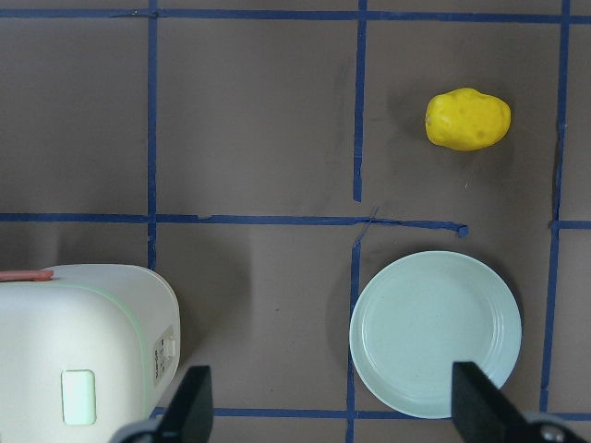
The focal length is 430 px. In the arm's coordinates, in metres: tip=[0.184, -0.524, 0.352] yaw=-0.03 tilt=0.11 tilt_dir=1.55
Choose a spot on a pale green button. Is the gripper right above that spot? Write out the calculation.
Pale green button: pixel (78, 397)
Where the gripper would land: (309, 268)
Offset right in the picture ~ -0.186 m
Offset up in the picture ~ -0.077 m
Picture right, in the arm's axes = (cos(yaw), sin(yaw)) = (cos(-0.03), sin(-0.03)) = (1.000, -0.030)
Picture up, in the arm's axes = (-sin(yaw), cos(yaw)) = (0.030, 1.000)
Move = offset right * picture right + offset up * picture up = -0.186 * (1.000, -0.030) + (-0.077) * (0.030, 1.000) = (-0.188, -0.071) m
Target = tip + move = (0.184, -0.524) + (-0.188, -0.071) = (-0.004, -0.595) m
Distance to move = sqrt((-0.188)**2 + (-0.071)**2) = 0.201 m
Lined up (within 0.02 m)? 0.201 >= 0.02, so no
